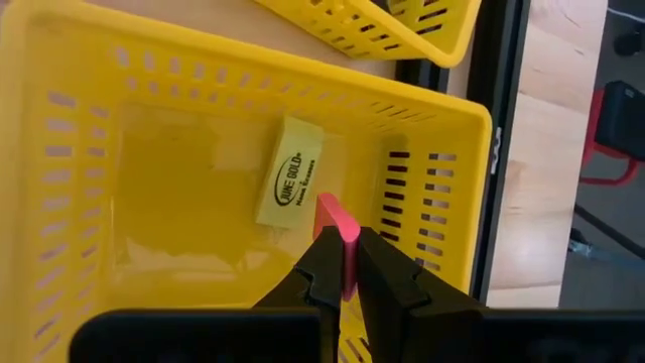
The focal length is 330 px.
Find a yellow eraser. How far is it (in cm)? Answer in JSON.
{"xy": [296, 152], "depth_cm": 14.7}
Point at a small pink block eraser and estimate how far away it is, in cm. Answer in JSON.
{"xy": [333, 216], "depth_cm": 11.1}
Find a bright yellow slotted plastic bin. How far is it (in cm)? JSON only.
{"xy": [146, 104], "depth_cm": 12.9}
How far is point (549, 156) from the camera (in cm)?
23.9
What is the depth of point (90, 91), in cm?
10.1
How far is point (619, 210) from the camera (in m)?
1.632
